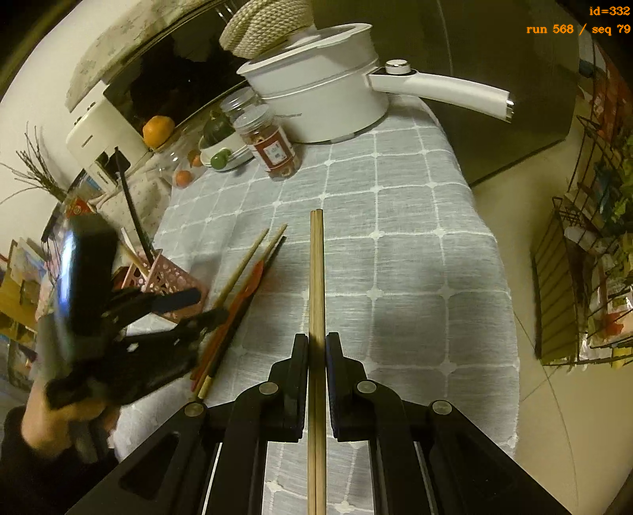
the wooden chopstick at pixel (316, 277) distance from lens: 13.5cm
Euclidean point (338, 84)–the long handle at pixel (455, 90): 16.1cm
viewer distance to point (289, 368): 9.3cm
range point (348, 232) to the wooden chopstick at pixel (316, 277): 15.8cm
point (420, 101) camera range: 35.4cm
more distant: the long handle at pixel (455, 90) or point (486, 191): Point (486, 191)
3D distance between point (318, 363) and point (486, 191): 74.8cm
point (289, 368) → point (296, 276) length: 19.1cm
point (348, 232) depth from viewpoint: 28.0cm
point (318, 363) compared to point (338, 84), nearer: Point (318, 363)
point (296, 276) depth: 27.9cm
